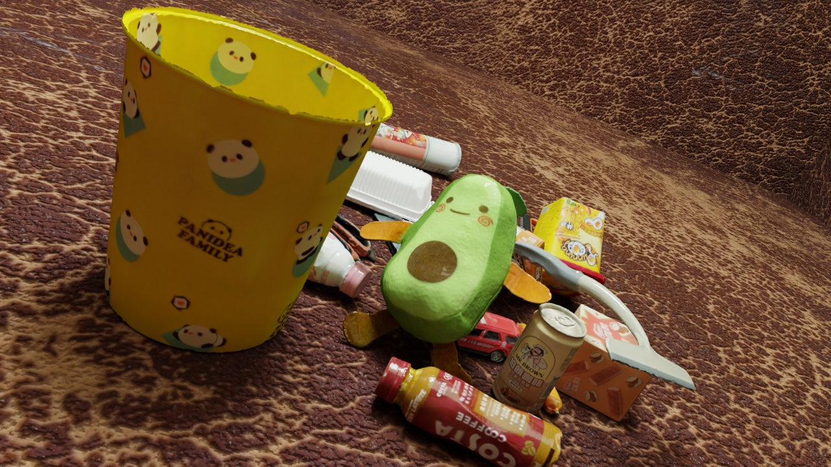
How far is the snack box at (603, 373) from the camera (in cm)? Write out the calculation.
Endpoints: (581, 305), (618, 421)
Physical size ~ 15.0 cm
Size in pixels = sqrt((618 - 581)**2 + (421 - 305)**2) = 122 px
Focal length ~ 600 px
Distance from the camera = focal length * physical size / size in pixels = 600 * 15.0 / 122 = 73.8 cm
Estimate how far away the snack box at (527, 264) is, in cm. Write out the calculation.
Endpoints: (530, 231), (545, 301)
Physical size ~ 10.1 cm
Size in pixels = sqrt((545 - 530)**2 + (301 - 231)**2) = 72 px
Distance from the camera = focal length * physical size / size in pixels = 600 * 10.1 / 72 = 84.2 cm
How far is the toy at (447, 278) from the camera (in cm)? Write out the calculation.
Endpoints: (347, 339), (520, 195)
Physical size ~ 24.4 cm
Size in pixels = sqrt((520 - 347)**2 + (339 - 195)**2) = 225 px
Distance from the camera = focal length * physical size / size in pixels = 600 * 24.4 / 225 = 65.1 cm
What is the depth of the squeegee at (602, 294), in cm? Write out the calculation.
Endpoints: (515, 243), (694, 389)
Physical size ~ 26.2 cm
Size in pixels = sqrt((694 - 515)**2 + (389 - 243)**2) = 231 px
Distance from the camera = focal length * physical size / size in pixels = 600 * 26.2 / 231 = 68.1 cm
